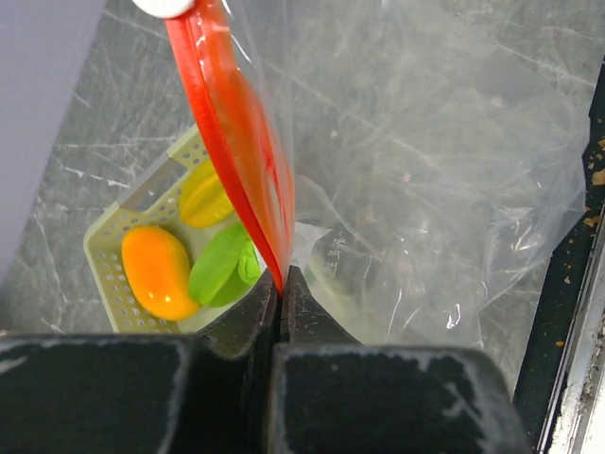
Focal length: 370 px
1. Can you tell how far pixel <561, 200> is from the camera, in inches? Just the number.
12
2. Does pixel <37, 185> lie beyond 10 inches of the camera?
yep
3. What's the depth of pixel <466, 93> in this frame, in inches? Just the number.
14
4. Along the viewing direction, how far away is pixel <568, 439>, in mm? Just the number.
274
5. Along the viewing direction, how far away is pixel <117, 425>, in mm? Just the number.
30
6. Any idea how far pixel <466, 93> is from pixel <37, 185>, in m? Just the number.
0.64
